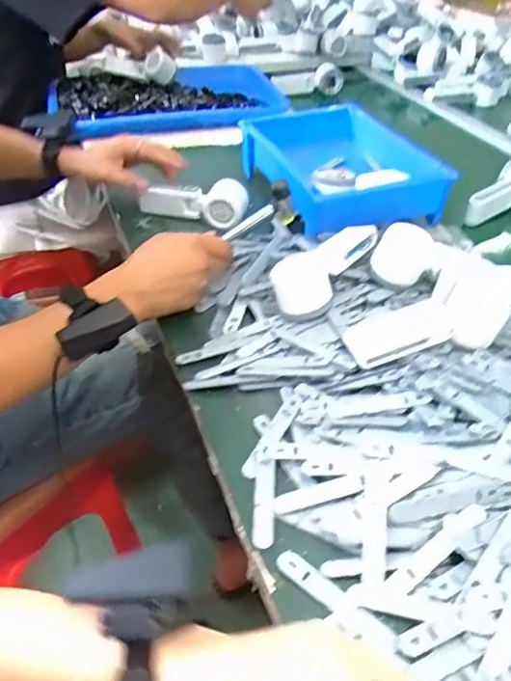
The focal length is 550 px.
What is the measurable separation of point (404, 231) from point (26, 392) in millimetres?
437

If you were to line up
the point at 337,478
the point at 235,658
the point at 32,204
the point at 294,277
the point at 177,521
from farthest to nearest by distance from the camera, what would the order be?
1. the point at 32,204
2. the point at 177,521
3. the point at 294,277
4. the point at 337,478
5. the point at 235,658

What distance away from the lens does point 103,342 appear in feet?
1.730

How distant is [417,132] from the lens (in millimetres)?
1517

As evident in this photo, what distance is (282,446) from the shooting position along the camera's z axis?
18.62 inches

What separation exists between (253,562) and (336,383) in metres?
0.190

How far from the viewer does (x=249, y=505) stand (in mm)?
437

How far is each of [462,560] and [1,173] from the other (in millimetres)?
868

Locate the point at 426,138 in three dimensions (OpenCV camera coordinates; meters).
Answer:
(0.477, -0.563, 1.519)

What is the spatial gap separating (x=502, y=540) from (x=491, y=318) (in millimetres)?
245

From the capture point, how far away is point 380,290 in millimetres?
623

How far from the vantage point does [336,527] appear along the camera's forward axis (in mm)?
413

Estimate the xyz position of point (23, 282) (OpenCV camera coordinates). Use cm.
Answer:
(-59.8, -15.0, 140.6)

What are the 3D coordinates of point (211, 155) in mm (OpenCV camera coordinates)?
(-84, -355, 1050)

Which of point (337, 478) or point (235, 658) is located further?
point (337, 478)

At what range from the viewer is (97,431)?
73.0 cm

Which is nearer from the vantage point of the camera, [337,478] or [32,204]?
[337,478]

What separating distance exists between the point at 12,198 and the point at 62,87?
276 millimetres

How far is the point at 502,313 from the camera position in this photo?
0.561 m

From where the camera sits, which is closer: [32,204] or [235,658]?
[235,658]

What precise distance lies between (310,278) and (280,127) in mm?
450

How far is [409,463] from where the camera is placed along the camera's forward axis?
0.441m

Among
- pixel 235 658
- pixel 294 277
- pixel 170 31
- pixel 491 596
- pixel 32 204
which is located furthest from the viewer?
pixel 170 31
